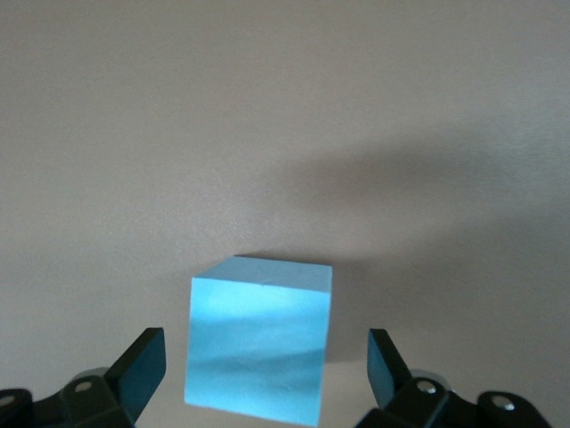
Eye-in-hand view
[request] distance gripper fingertips→the light blue block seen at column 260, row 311, in mm? A rough figure will do.
[reply] Roughly 28 mm.
